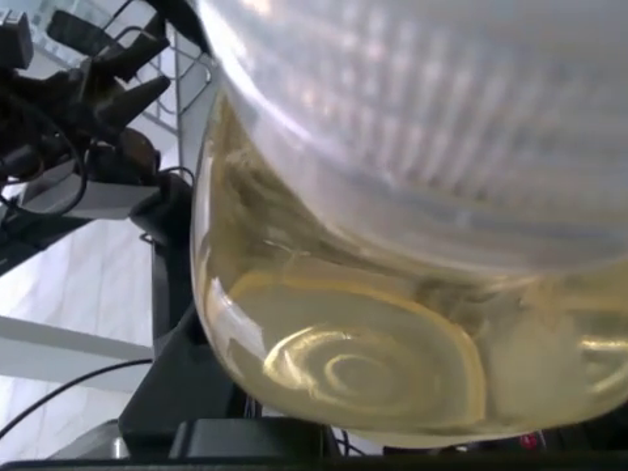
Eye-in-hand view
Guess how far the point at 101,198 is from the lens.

49.7 cm

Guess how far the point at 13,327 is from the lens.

148.0 cm

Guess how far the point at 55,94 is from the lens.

44.0 cm

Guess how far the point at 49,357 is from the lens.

156.8 cm

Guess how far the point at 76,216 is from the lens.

49.9 cm

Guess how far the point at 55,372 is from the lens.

159.8 cm

